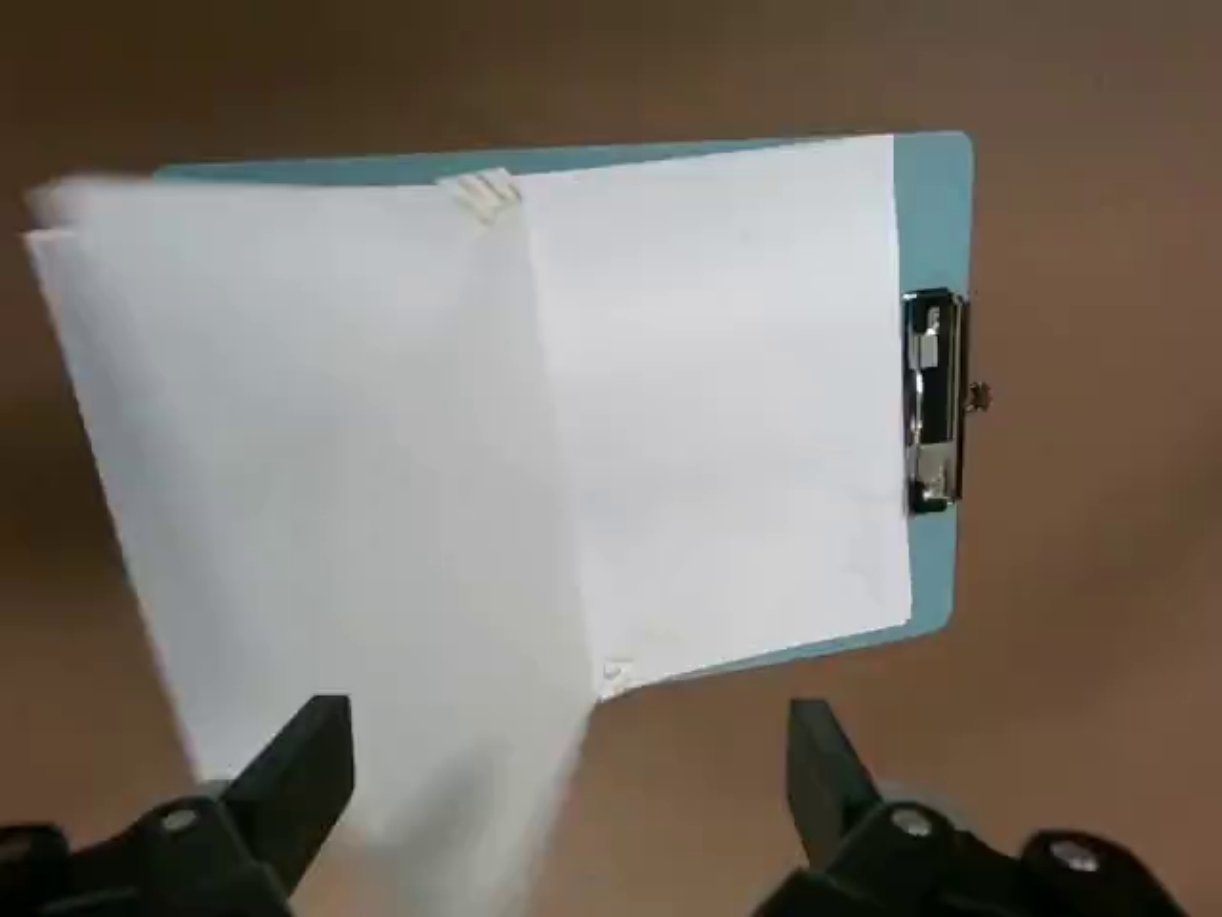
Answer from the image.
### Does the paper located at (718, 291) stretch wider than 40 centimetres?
no

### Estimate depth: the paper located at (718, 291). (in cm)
29.3

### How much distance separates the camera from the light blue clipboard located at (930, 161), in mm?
299

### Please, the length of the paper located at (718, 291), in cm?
21.2

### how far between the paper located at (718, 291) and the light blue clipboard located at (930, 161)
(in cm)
10.3

